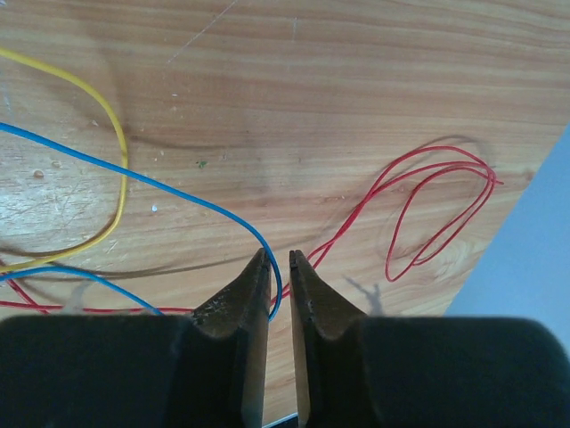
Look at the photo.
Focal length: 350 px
Q1. The spot at pixel (x=158, y=137) — depth, in mm?
A1. 125 millimeters

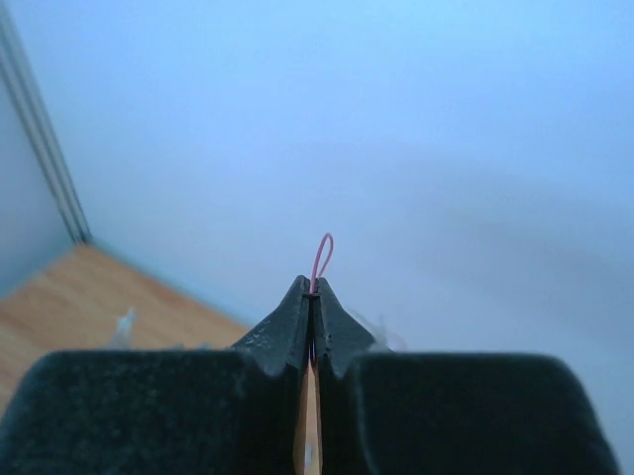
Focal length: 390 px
Q2. The spot at pixel (x=196, y=59) — depth, in mm?
A2. 464 millimeters

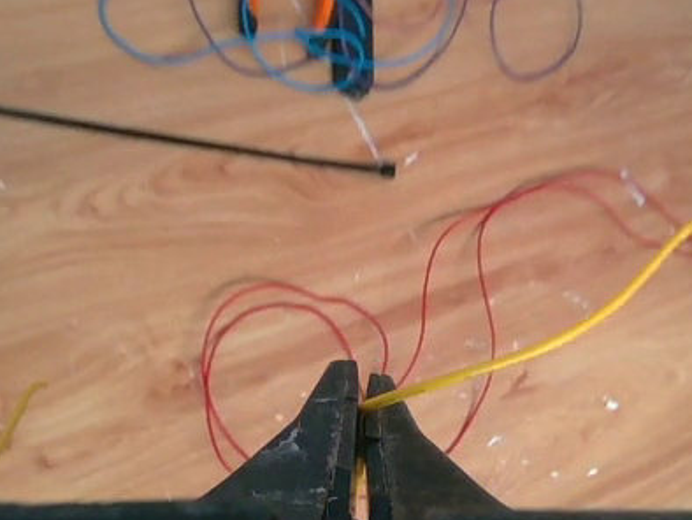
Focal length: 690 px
Q3. The spot at pixel (x=194, y=464) — depth, in mm?
A3. 348 millimeters

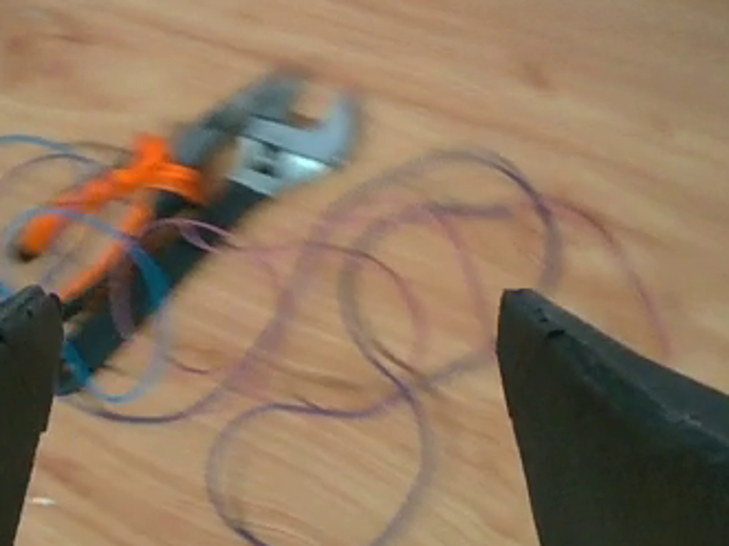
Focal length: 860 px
Q4. The spot at pixel (x=78, y=494) — depth, in mm?
A4. 375 millimeters

